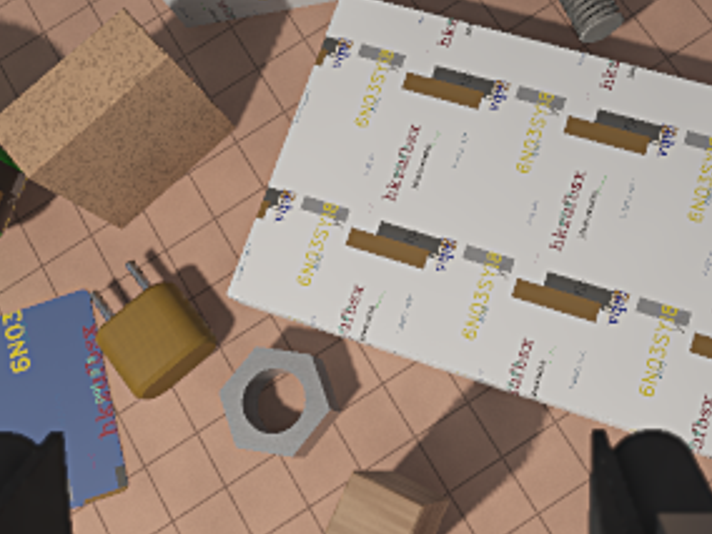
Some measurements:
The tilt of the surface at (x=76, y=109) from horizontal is 1°.
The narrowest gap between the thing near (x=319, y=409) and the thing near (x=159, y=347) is 1.7cm.
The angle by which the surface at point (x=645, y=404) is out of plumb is 90°.
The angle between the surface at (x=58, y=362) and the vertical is 90°.
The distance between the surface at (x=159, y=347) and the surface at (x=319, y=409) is 6.8cm.
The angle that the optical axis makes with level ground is 74°.
